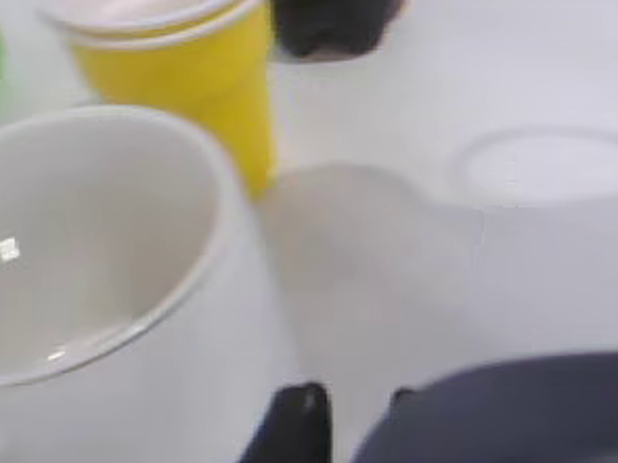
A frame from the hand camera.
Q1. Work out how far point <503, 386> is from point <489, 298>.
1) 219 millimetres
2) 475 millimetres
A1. 1

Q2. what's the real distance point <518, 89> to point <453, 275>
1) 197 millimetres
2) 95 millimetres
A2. 2

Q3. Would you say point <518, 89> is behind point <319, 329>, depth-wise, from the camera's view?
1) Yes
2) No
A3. 1

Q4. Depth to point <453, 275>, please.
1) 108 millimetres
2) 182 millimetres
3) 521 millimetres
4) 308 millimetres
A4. 4

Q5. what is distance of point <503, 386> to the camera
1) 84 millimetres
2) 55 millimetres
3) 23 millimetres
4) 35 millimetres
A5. 1

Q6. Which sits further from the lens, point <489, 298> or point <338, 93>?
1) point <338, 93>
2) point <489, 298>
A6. 1

